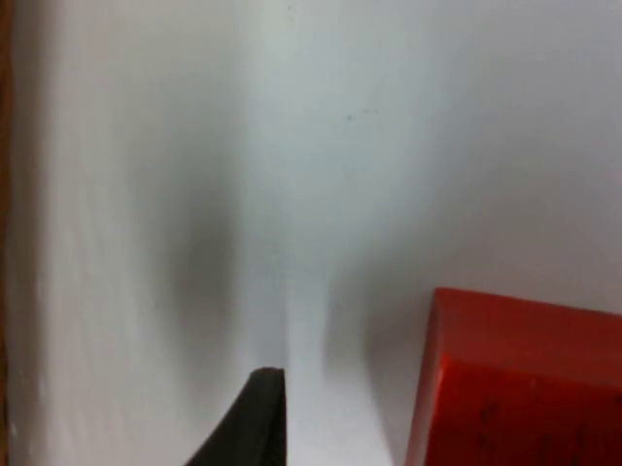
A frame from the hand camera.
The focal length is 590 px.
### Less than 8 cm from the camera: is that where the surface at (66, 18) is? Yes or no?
No

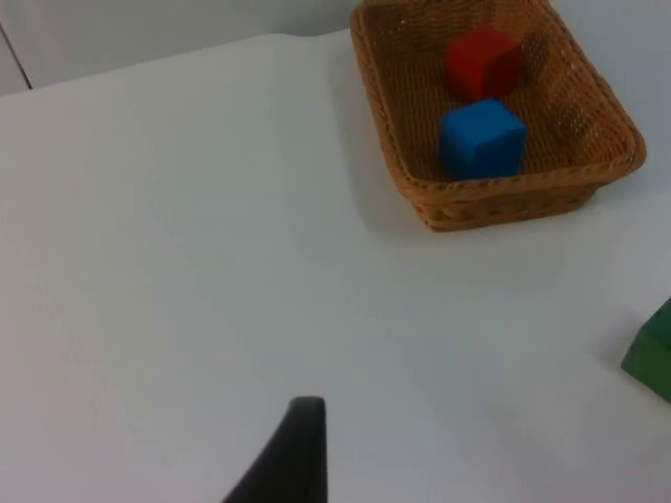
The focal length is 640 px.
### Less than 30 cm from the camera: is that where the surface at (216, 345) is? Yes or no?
No

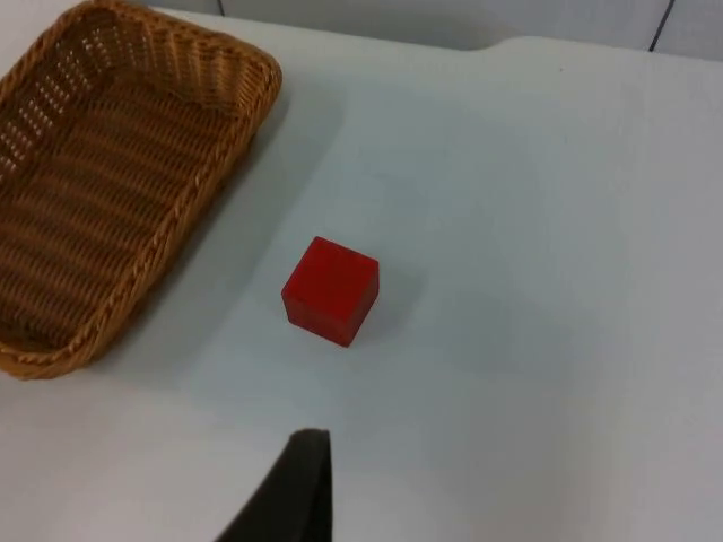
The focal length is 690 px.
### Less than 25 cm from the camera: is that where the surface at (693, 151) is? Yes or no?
No

